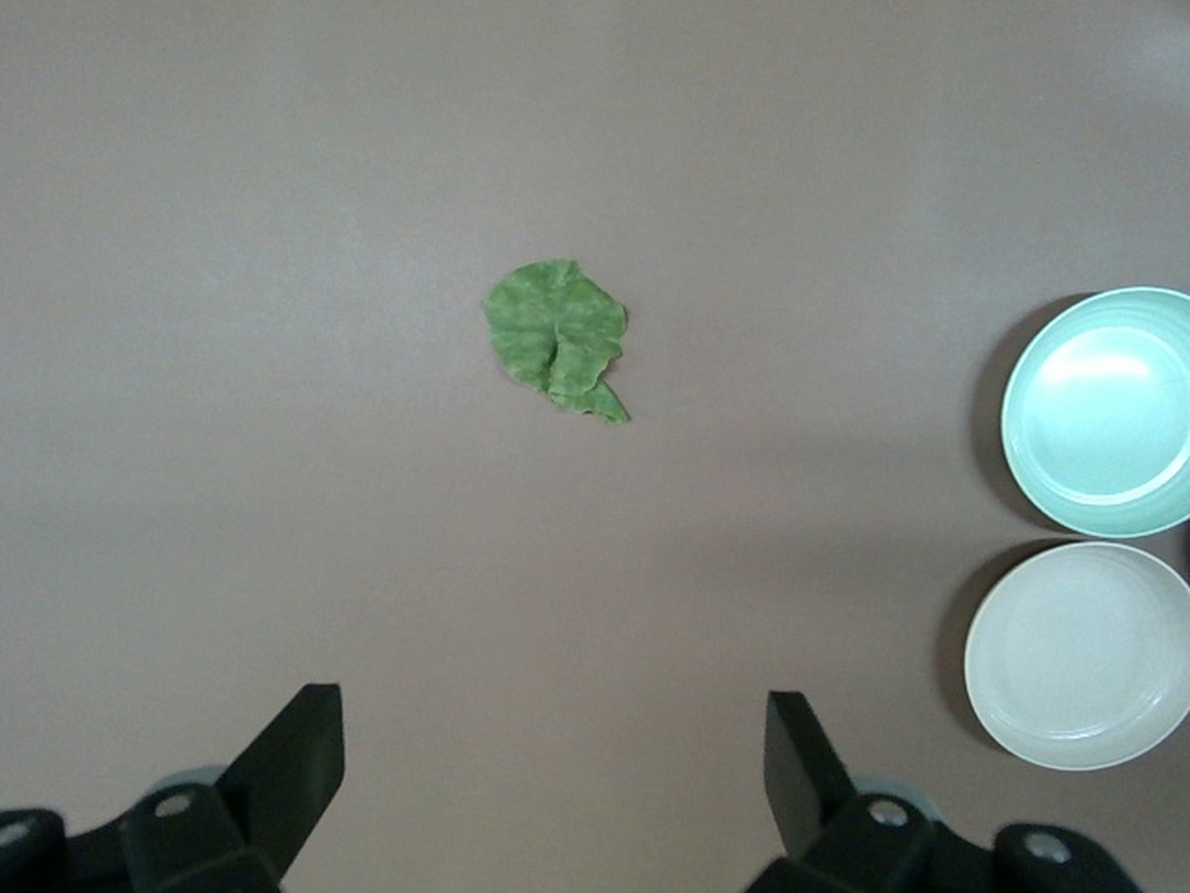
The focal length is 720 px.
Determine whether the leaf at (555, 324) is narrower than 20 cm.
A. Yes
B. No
A. Yes

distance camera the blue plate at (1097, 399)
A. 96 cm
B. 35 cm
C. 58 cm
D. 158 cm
C. 58 cm

